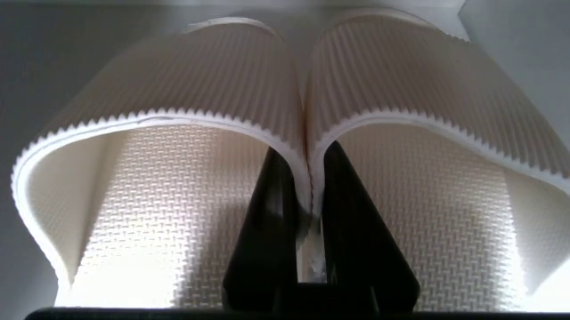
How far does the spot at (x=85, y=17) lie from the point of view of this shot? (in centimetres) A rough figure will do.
23
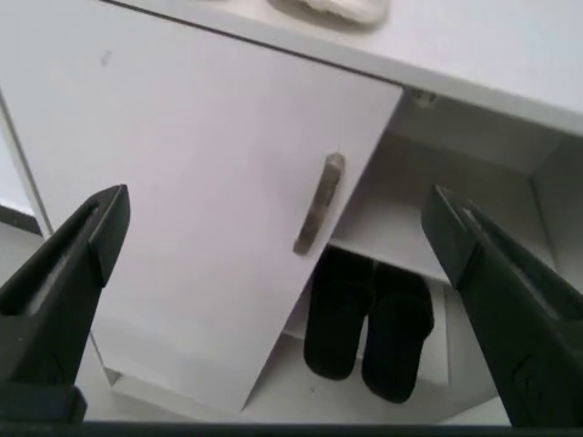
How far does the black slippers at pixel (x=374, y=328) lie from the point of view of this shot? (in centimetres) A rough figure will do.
64
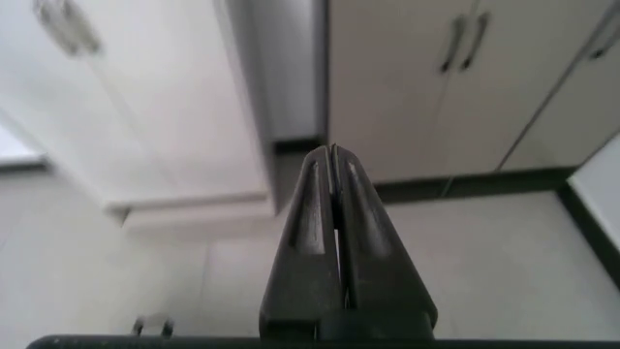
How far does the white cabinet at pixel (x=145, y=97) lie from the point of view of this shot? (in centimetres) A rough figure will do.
72
